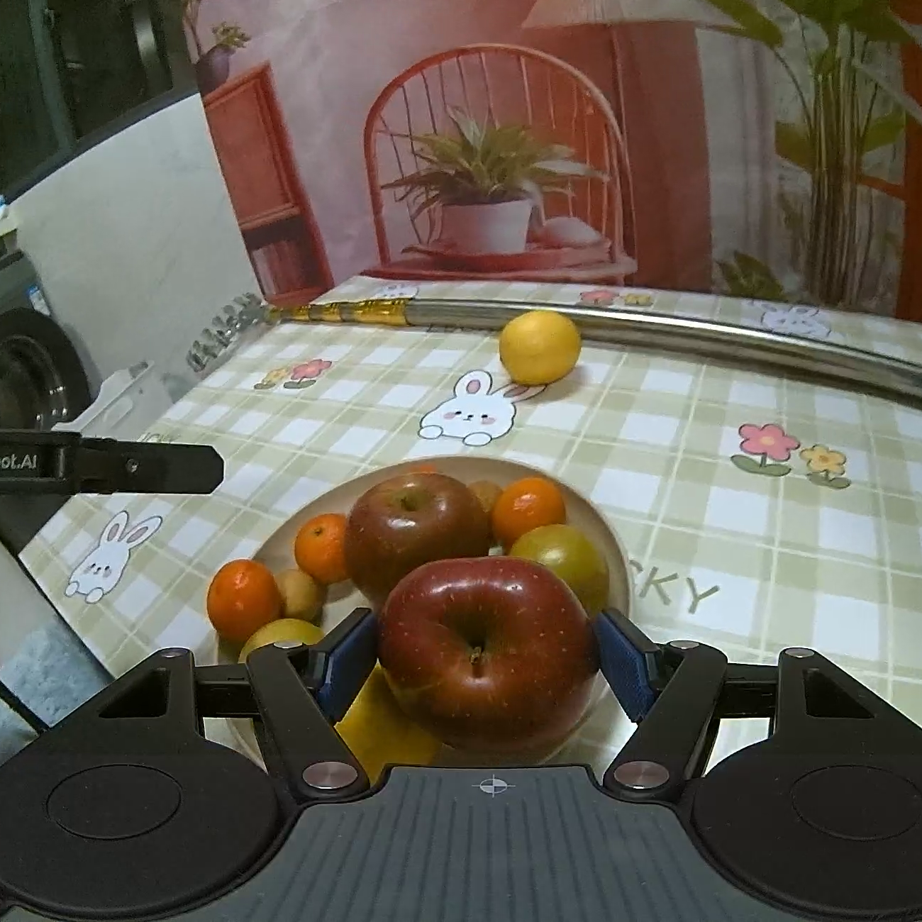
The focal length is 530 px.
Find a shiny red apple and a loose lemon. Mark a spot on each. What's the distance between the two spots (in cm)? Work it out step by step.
Shiny red apple: pixel (486, 646), depth ≈ 12.7 cm
Loose lemon: pixel (540, 348), depth ≈ 36.6 cm
Gap across the image ≈ 14.6 cm
Depth gap = 36.6 - 12.7 = 23.9 cm
Distance = √(gap across the image² + depth gap²) = √(14.6² + 23.9²) = 28.0 cm
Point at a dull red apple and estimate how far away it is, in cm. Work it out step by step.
Position in the image: (415, 529)
Edge pixels: (344, 560), (477, 497)
Size in the image = √((477 - 344)² + (560 - 497)²) = 147 px
Physical size ≈ 6.5 cm
Distance from the camera = focal length · physical size / size in the image = 530 · 6.5 / 147 = 23.4 cm
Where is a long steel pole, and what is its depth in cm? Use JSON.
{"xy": [795, 348], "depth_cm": 34.3}
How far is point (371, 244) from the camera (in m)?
0.820
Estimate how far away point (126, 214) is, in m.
1.038
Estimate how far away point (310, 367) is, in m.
0.500
